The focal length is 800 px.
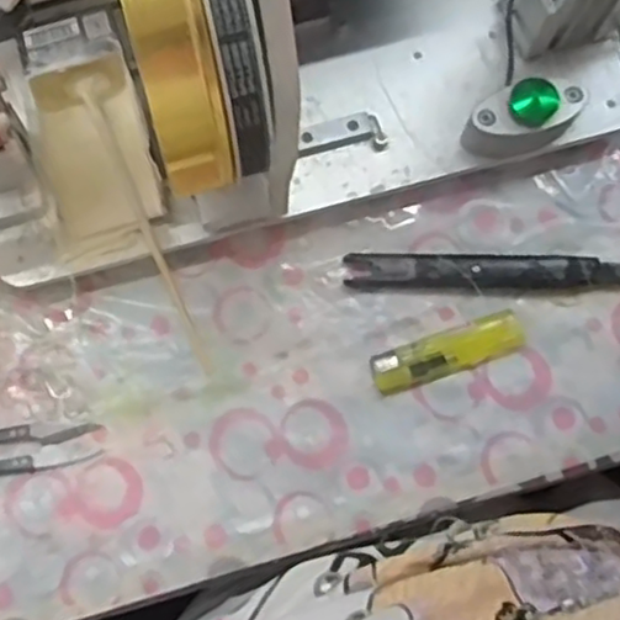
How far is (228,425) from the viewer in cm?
40.8

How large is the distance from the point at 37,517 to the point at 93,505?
0.092 ft

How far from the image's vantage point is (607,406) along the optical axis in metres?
0.423

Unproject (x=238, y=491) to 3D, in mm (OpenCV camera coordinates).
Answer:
(-36, 90, 400)

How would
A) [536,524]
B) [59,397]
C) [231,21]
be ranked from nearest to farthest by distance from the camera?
[231,21], [536,524], [59,397]

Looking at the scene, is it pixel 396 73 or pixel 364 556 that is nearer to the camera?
pixel 364 556

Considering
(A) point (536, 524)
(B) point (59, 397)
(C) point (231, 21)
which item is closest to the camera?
(C) point (231, 21)

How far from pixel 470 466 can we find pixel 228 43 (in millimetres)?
249

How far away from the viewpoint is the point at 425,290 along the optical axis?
0.429 meters

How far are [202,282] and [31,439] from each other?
12.0 centimetres

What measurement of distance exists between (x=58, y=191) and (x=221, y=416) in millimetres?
144

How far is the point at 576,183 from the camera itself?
1.459 ft

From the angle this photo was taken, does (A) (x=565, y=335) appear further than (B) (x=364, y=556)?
Yes

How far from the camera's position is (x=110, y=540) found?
0.390 meters

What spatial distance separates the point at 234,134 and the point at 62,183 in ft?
0.572

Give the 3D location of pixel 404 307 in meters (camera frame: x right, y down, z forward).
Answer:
(0.049, -0.001, 0.429)

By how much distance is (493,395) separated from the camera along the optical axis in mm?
420

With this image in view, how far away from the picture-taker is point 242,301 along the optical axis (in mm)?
425

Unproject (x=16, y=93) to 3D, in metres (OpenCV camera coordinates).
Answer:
(-0.155, -0.115, 0.410)

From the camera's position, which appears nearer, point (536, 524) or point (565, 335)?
point (536, 524)

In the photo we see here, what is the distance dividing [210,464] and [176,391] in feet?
0.134

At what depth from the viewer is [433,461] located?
0.409 metres

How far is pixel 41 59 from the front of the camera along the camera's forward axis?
1.274ft
